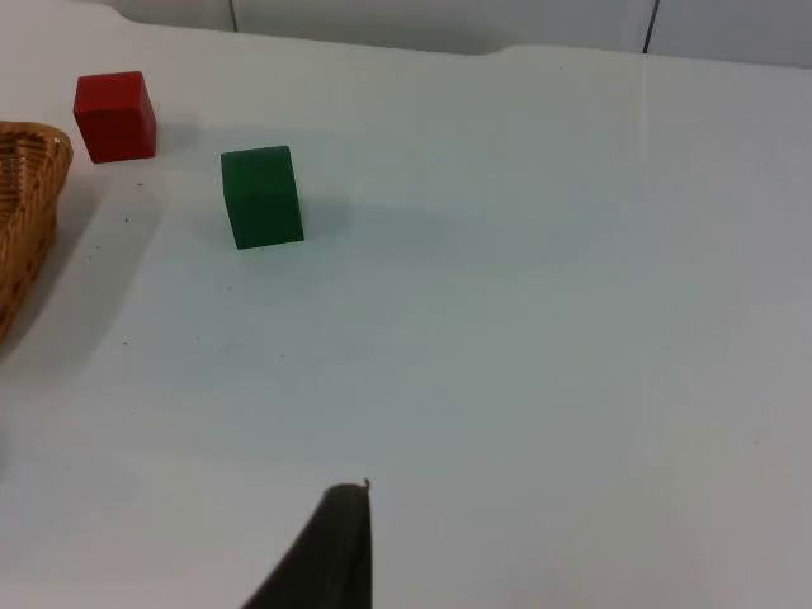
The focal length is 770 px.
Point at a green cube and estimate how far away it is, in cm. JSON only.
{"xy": [258, 176], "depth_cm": 52.8}
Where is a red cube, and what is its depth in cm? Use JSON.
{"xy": [114, 113], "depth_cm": 58.6}
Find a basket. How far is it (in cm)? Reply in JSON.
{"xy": [34, 151], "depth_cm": 54.0}
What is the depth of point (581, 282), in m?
0.533
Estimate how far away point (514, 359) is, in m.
0.489
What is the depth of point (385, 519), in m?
0.419
